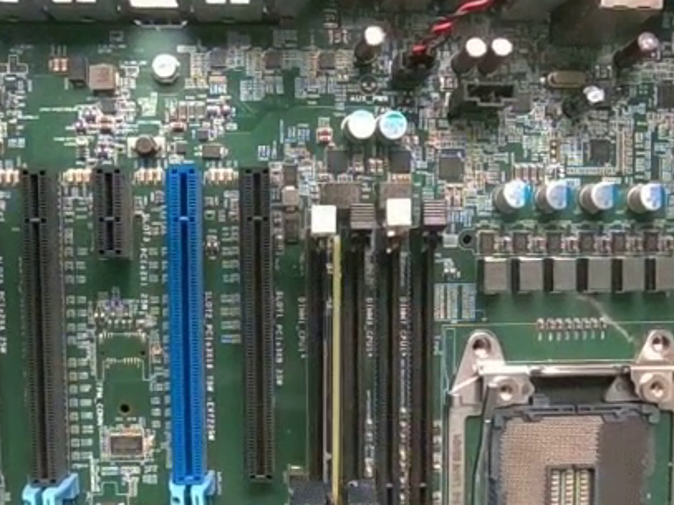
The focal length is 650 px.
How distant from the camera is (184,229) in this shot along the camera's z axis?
0.604ft

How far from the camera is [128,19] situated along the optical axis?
0.187 m

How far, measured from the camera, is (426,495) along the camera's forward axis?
194 millimetres

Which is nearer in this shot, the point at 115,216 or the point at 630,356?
the point at 115,216

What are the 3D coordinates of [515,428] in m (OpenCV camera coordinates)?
(0.054, 0.053, 0.199)

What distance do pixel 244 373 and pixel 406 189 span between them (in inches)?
2.81

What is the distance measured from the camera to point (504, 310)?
0.660 feet

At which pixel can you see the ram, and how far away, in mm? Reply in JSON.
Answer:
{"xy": [337, 373], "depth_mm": 189}

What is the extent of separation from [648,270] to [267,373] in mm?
118

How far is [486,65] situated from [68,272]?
5.35 inches

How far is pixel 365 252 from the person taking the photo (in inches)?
7.59

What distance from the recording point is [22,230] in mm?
180

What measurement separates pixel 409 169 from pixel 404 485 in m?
0.095

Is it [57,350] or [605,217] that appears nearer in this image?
[57,350]

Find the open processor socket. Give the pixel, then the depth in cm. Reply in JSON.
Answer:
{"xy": [568, 472], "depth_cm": 20.1}

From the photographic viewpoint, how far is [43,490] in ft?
0.572

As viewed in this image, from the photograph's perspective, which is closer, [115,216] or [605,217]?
[115,216]

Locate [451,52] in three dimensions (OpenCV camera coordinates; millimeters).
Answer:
(33, -59, 199)

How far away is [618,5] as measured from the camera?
175 mm
